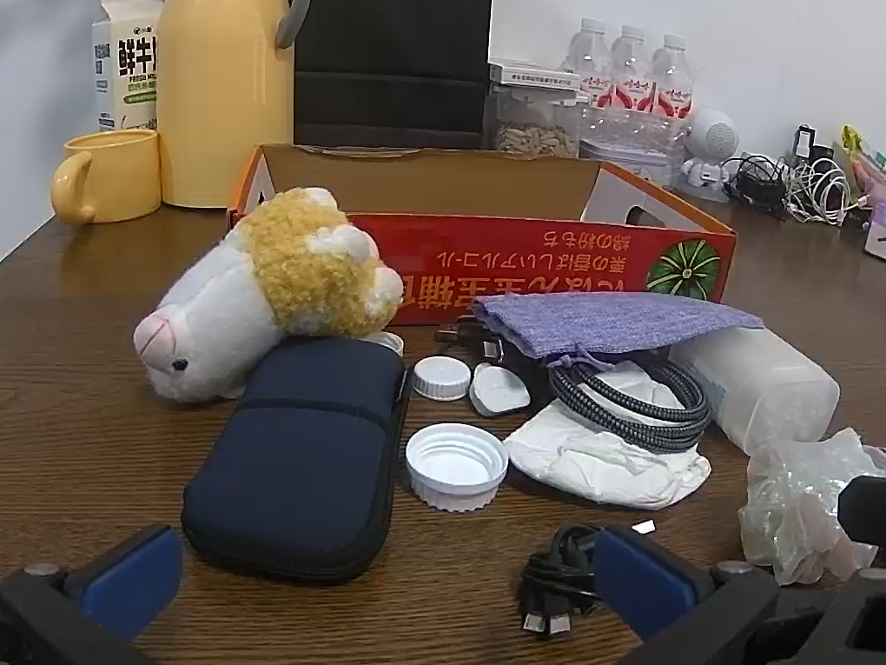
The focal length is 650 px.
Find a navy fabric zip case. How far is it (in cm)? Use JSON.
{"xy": [288, 496], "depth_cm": 22.0}
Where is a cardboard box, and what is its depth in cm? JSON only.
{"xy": [462, 222], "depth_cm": 35.9}
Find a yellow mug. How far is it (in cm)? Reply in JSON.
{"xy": [110, 175], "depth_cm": 54.7}
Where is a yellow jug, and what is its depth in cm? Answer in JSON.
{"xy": [226, 61], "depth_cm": 53.6}
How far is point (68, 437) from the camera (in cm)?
27.9
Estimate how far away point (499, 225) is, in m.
0.362
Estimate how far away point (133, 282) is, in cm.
44.2
